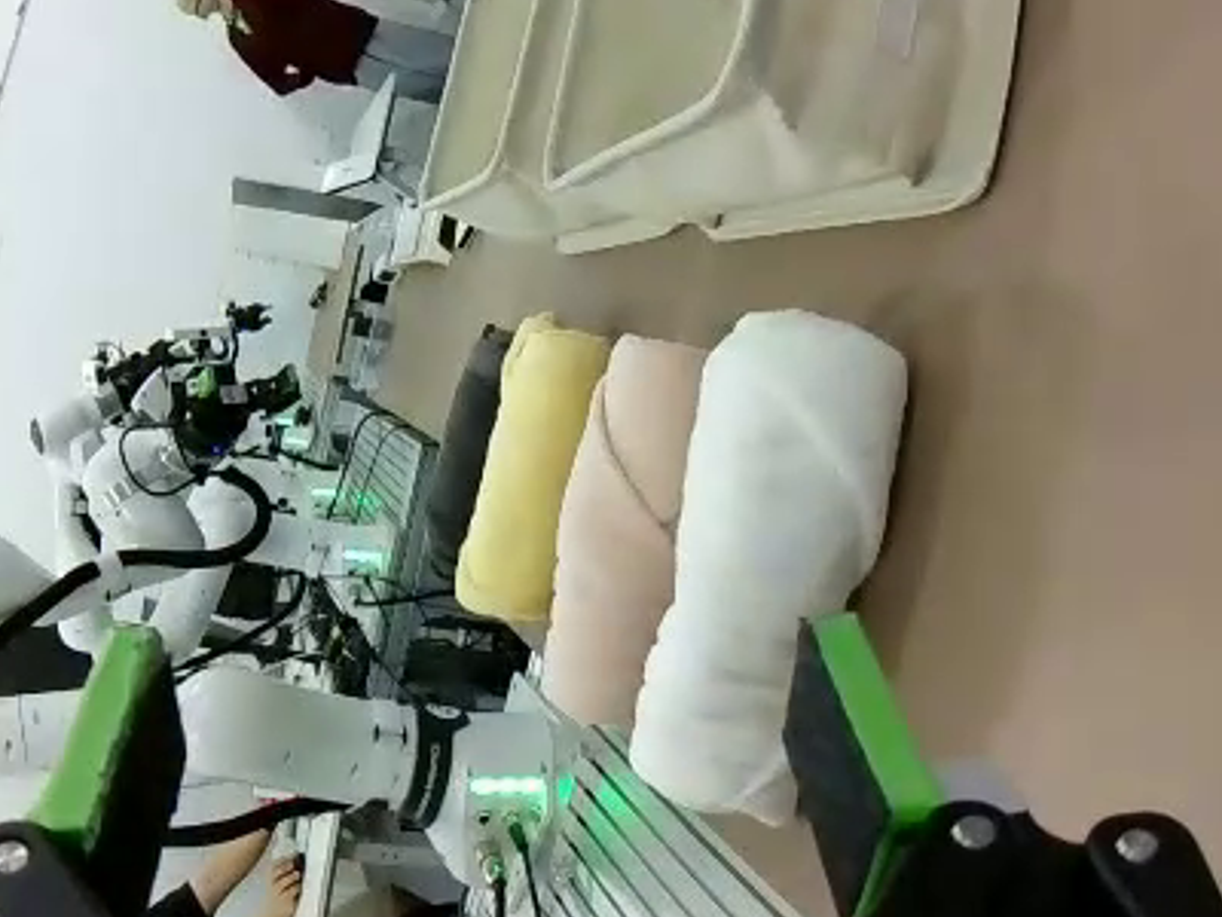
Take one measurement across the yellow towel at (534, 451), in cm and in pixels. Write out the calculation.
Real size: about 20.6 cm
Endpoints: (496, 617), (563, 331)
Apparent size = sqrt((563 - 496)^2 + (617 - 331)^2) = 294 px
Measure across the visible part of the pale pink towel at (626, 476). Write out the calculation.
Real size: about 21.1 cm
Endpoints: (594, 723), (644, 341)
Apparent size = sqrt((644 - 594)^2 + (723 - 341)^2) = 385 px
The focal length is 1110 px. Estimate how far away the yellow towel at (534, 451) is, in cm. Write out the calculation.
Distance from the camera = focal length * real size / apparent size = 1110 * 20.6 / 294 = 77.8 cm
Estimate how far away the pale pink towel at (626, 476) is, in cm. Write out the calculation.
Distance from the camera = focal length * real size / apparent size = 1110 * 21.1 / 385 = 60.8 cm
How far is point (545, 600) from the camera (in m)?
0.768
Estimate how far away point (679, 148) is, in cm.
48.4
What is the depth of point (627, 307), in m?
0.815
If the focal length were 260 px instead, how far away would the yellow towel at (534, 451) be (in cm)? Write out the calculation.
Distance from the camera = focal length * real size / apparent size = 260 * 20.6 / 294 = 18.2 cm
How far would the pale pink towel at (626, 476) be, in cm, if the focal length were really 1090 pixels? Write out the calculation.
Distance from the camera = focal length * real size / apparent size = 1090 * 21.1 / 385 = 59.7 cm
